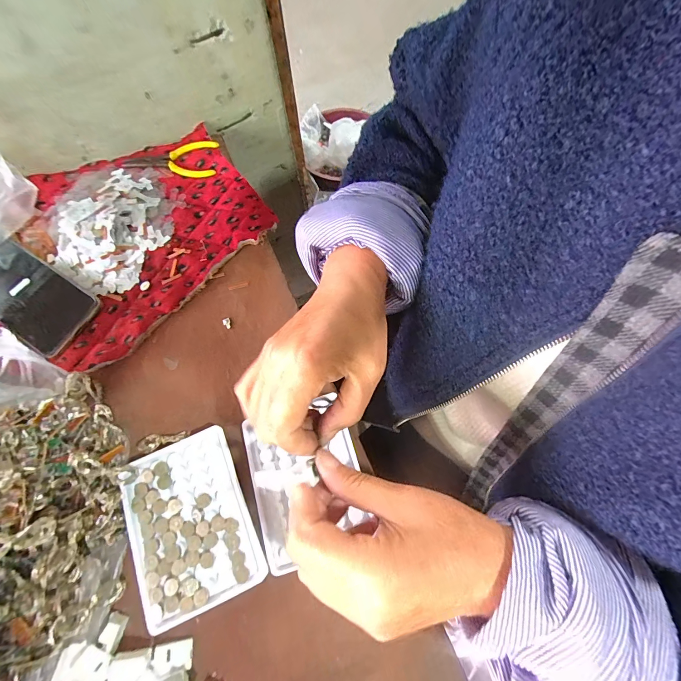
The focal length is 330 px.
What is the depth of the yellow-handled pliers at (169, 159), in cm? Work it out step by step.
Opposite edges: (125, 168), (212, 168)
True span parallel to the image plane: about 11.3 cm
Apparent span = 212 - 125 = 87 px
Depth = focal length * true span / apparent span = 330 * 11.3 / 87 = 42.9 cm
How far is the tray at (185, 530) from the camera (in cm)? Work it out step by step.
Opposite edges: (155, 450), (207, 611)
True span parallel to the image plane: about 14.4 cm
Apparent span = sqrt((207 - 155)^2 + (611 - 450)^2) = 169 px
Depth = focal length * true span / apparent span = 330 * 14.4 / 169 = 28.1 cm
